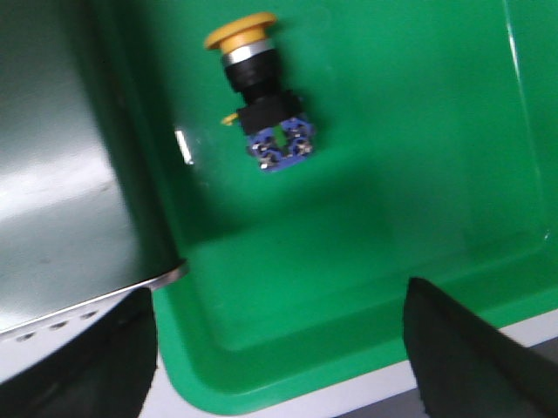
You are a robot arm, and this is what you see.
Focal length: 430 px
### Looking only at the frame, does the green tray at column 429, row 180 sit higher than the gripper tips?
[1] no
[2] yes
[2] yes

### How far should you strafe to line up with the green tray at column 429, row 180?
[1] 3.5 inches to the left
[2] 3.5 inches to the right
[2] 3.5 inches to the right

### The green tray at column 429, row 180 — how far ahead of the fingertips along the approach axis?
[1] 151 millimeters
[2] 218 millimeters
[1] 151 millimeters

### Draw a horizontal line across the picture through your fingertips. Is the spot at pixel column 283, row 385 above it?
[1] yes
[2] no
[2] no

